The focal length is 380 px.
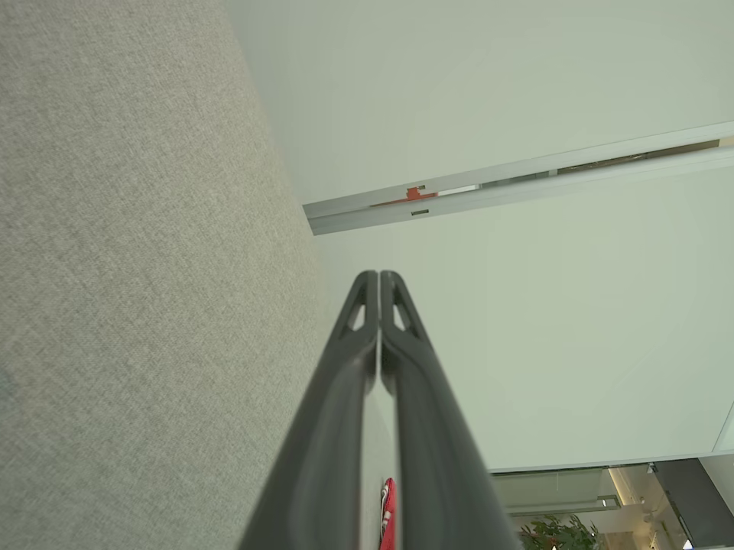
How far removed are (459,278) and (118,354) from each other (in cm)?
73.6

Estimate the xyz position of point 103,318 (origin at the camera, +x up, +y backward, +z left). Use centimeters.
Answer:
(-2.0, -16.8, 12.0)

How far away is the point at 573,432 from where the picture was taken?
1.061 m

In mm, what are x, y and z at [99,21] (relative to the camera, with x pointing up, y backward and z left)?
(133, -185, 140)

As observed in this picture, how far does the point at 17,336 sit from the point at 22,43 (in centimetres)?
12.1

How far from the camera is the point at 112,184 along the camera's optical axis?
0.594 feet

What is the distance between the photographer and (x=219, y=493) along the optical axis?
0.226 metres

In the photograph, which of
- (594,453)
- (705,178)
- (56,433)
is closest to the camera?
(56,433)

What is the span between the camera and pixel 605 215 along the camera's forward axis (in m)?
0.707

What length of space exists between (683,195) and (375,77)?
23.56 inches

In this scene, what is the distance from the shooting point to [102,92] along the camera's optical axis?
0.181 metres

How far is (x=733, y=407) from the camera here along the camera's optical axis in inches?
36.41

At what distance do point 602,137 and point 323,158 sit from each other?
502 mm

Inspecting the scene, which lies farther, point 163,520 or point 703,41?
point 703,41

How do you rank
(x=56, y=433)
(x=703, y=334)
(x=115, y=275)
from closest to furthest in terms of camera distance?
1. (x=56, y=433)
2. (x=115, y=275)
3. (x=703, y=334)

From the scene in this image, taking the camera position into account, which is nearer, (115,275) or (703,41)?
(115,275)

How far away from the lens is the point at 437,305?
0.880 meters

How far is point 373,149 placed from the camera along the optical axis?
2.278 feet

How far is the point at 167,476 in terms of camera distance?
191 millimetres

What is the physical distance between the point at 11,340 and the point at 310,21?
63.1 cm

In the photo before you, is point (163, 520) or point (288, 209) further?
point (288, 209)

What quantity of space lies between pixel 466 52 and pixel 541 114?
0.557 ft

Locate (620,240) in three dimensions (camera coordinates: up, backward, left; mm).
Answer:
(69, -729, -504)
